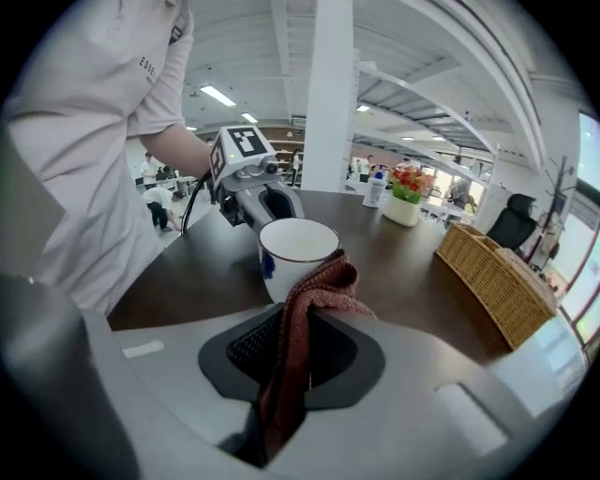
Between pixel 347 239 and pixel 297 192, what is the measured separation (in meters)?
0.41

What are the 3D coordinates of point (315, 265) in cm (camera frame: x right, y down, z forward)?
(1.3, 2.3, 10.7)

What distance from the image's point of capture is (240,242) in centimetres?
28.0

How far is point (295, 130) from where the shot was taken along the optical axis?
4.34 m

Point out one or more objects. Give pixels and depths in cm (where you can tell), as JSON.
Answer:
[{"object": "mug", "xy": [292, 252]}, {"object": "reddish-brown cloth", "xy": [305, 315], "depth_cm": 8.9}]

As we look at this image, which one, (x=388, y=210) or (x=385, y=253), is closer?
(x=385, y=253)

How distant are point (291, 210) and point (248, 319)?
16.6 centimetres

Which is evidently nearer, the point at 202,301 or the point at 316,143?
the point at 202,301

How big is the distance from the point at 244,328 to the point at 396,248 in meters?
0.34

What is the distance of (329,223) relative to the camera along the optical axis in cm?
38.2

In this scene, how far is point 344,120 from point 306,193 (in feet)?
1.69

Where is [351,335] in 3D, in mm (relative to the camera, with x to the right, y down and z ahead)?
(28, 52, 63)

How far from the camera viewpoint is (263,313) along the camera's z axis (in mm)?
84

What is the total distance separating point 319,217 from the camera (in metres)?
0.41

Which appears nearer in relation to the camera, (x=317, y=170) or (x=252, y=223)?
(x=252, y=223)

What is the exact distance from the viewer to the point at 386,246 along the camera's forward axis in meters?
0.30

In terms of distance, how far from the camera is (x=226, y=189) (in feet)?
0.56

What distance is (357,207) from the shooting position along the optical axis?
0.53 metres
